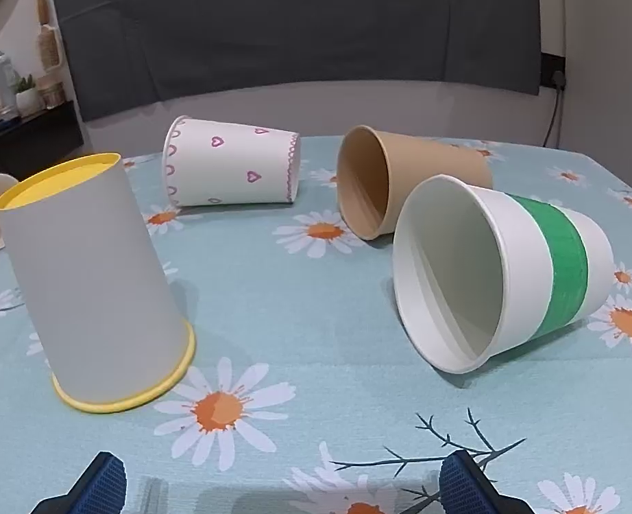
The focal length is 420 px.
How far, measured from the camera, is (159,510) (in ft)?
0.37

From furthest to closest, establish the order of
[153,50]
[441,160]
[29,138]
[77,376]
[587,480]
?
[153,50] > [29,138] > [441,160] > [77,376] > [587,480]

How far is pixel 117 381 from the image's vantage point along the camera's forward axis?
0.15 m

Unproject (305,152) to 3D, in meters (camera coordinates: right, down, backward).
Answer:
(-0.010, -0.111, -0.437)

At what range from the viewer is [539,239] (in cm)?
13.9

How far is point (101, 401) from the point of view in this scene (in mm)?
150

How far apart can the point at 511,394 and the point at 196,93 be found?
0.99 metres

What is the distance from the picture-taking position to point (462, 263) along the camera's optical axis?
0.648ft

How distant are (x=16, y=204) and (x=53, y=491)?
106 mm

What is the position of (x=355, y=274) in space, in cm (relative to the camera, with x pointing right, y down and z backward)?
(2.1, 0.9, -23.0)

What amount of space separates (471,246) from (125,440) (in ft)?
0.58

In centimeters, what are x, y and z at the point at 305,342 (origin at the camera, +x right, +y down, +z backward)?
(-0.5, 3.7, -18.4)

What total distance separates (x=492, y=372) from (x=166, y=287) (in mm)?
142

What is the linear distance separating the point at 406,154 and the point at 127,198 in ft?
0.49

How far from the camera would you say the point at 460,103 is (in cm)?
93.2

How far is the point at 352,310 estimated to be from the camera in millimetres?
202

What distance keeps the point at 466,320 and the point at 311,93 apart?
34.12 inches

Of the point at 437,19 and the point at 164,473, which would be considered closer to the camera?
the point at 164,473

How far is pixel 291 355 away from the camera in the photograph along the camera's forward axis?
17.7 centimetres

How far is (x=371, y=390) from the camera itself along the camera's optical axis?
0.16 m

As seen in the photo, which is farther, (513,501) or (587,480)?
(587,480)

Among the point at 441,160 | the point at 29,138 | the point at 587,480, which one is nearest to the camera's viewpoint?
the point at 587,480

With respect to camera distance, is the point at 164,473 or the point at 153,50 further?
the point at 153,50
